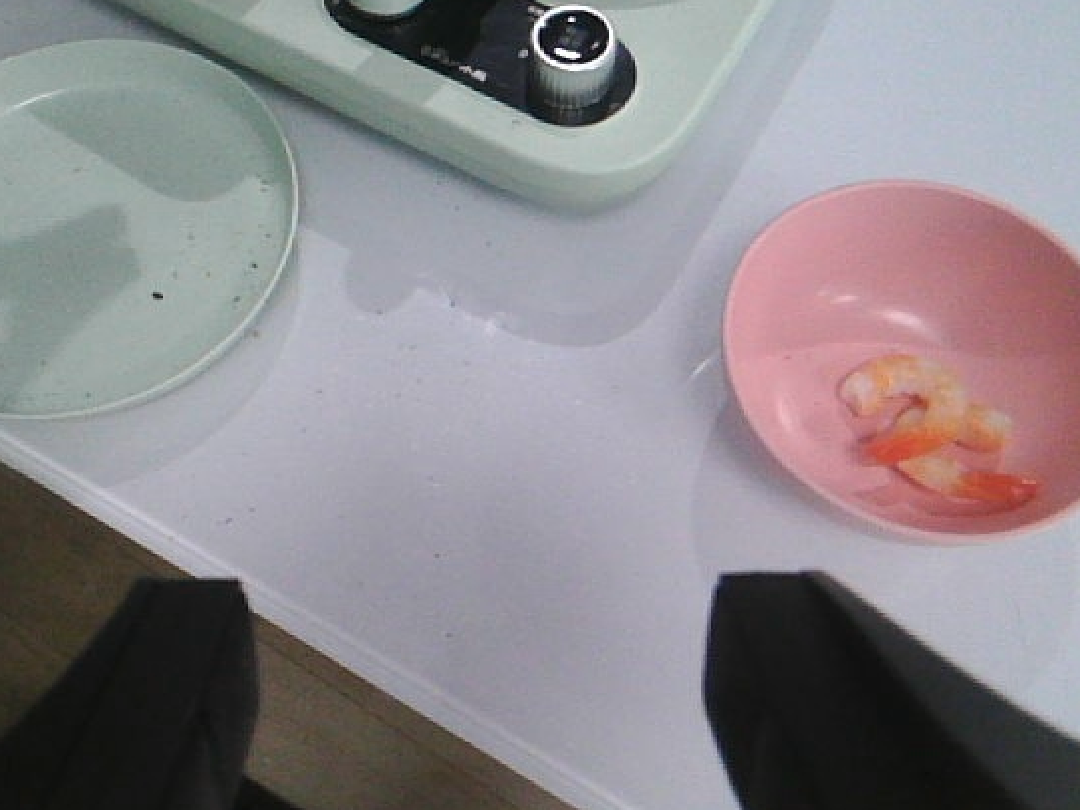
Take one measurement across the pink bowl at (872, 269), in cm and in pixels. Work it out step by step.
Actual span ≈ 12.6 cm
Edge pixels: (911, 181), (911, 533)
Span in the image = 533 - 181 = 352 px
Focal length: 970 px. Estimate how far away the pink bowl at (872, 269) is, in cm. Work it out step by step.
Depth = focal length * actual span / span in the image = 970 * 12.6 / 352 = 34.7 cm
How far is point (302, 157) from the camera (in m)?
0.439
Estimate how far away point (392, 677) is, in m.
0.348
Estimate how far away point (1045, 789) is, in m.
0.071
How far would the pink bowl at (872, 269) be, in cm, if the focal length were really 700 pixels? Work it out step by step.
Depth = focal length * actual span / span in the image = 700 * 12.6 / 352 = 25.1 cm
